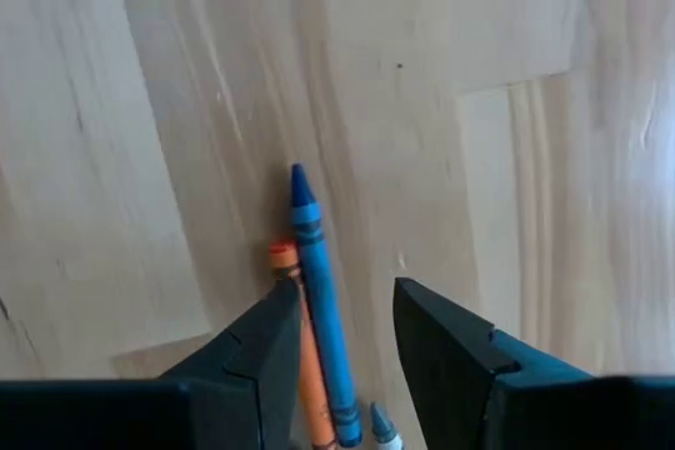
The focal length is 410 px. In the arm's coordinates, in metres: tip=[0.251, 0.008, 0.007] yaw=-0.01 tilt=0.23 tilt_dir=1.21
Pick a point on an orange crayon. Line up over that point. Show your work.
Orange crayon: at (313, 389)
Going straight down, the gripper lands at: (343, 274)
Error right in the picture ≈ -0.010 m
Error up in the picture ≈ -0.035 m
Picture right, in the arm's axes = (cos(yaw), sin(yaw)) = (cos(-0.01), sin(-0.01)) = (1.000, -0.010)
Picture up, in the arm's axes = (-sin(yaw), cos(yaw)) = (0.010, 1.000)
Move = error right * picture right + error up * picture up = -0.010 * (1.000, -0.010) + (-0.035) * (0.010, 1.000) = (-0.010, -0.035) m
Goal = tip + move = (0.251, 0.008) + (-0.010, -0.035) = (0.241, -0.027) m
Distance to move = sqrt((-0.010)^2 + (-0.035)^2) = 0.036 m
Lined up before moving (within 0.02 m)? 0.036 >= 0.02, so no
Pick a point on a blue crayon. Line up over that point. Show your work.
Blue crayon: at (318, 306)
Going straight down, the gripper lands at: (343, 274)
Error right in the picture ≈ -0.009 m
Error up in the picture ≈ -0.007 m
Picture right, in the arm's axes = (cos(yaw), sin(yaw)) = (cos(-0.01), sin(-0.01)) = (1.000, -0.010)
Picture up, in the arm's axes = (-sin(yaw), cos(yaw)) = (0.010, 1.000)
Move = error right * picture right + error up * picture up = -0.009 * (1.000, -0.010) + (-0.007) * (0.010, 1.000) = (-0.009, -0.007) m
Goal = tip + move = (0.251, 0.008) + (-0.009, -0.007) = (0.242, 0.001) m
Distance to move = sqrt((-0.009)^2 + (-0.007)^2) = 0.011 m
Lined up before moving (within 0.02 m)? 0.011 < 0.02, so yes
